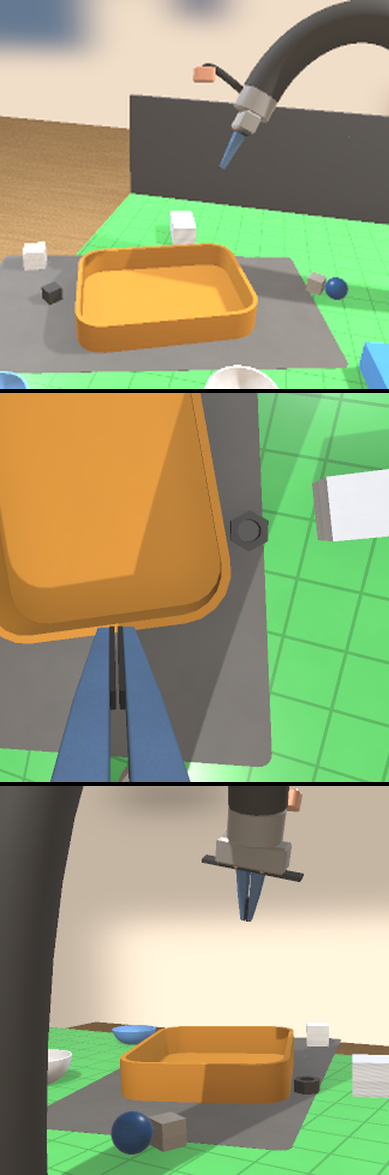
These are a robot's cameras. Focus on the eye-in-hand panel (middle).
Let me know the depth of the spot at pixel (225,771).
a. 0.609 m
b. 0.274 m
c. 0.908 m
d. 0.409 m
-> d
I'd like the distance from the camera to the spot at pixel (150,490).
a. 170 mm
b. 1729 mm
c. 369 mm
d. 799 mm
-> c
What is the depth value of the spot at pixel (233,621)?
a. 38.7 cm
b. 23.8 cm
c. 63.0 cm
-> a
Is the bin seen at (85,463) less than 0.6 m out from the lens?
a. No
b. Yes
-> b
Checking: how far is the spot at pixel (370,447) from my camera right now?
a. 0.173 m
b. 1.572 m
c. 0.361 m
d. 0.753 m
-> c
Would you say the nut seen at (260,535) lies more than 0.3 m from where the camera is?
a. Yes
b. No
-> a
